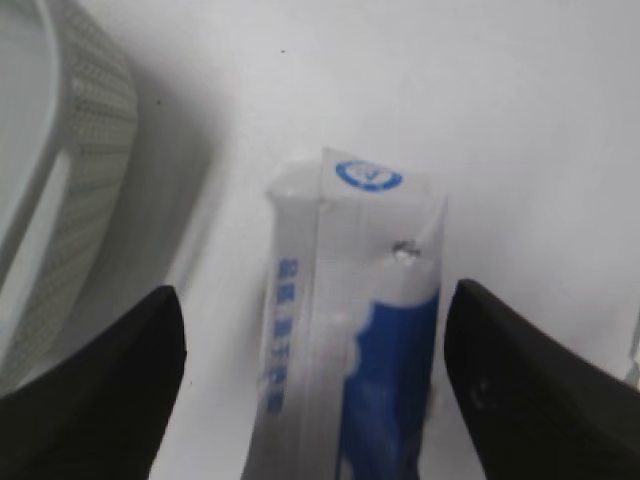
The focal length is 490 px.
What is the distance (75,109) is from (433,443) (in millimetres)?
182

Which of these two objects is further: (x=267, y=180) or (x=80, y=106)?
(x=267, y=180)

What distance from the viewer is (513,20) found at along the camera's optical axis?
0.188 metres

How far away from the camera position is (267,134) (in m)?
0.193

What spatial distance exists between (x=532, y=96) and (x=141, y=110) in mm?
152

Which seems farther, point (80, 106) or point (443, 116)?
point (443, 116)

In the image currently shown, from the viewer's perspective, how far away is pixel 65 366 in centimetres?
8.4

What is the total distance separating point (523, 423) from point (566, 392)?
0.012 meters

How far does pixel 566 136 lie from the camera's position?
193 millimetres

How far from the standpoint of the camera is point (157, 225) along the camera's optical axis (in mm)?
197

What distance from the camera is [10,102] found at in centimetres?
18.9

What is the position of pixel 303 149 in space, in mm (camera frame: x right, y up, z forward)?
(-7, 29, 194)

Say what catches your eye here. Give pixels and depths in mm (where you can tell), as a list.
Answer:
- basket (69,179): 126 mm
- milk (352,319)

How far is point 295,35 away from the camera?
18.9 centimetres

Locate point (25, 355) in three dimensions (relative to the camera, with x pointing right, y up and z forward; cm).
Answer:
(-8.7, -3.9, 14.5)

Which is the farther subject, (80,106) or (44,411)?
(80,106)

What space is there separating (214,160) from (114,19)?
0.064m

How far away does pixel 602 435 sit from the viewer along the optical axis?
0.203ft
